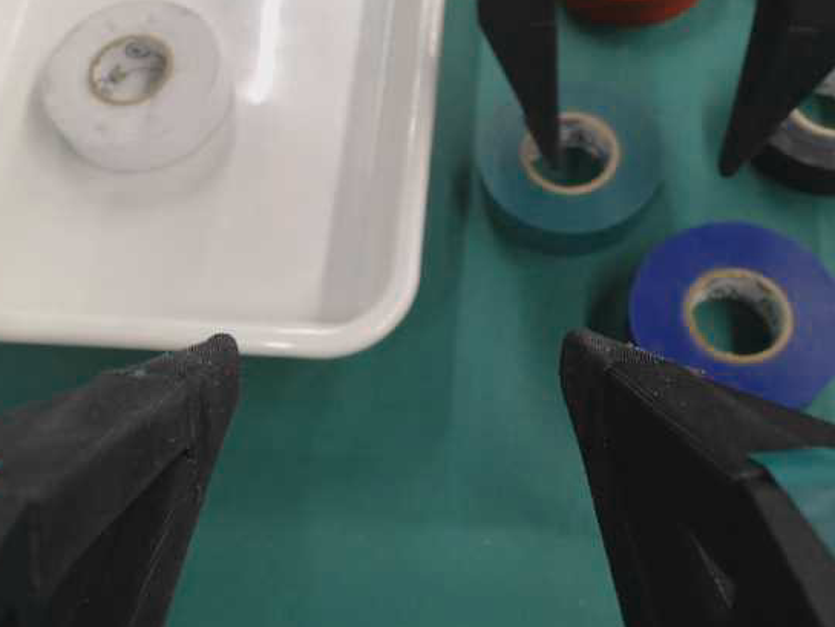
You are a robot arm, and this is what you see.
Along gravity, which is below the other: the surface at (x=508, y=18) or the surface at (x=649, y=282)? the surface at (x=649, y=282)
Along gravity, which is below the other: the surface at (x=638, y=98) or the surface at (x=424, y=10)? the surface at (x=638, y=98)
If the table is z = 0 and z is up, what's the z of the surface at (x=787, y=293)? 1.8 cm
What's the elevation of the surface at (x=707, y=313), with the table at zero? 0.0 cm
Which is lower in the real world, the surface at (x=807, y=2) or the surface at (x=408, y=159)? the surface at (x=408, y=159)
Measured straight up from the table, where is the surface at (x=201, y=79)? 2.5 cm
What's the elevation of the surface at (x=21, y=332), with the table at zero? 4.1 cm
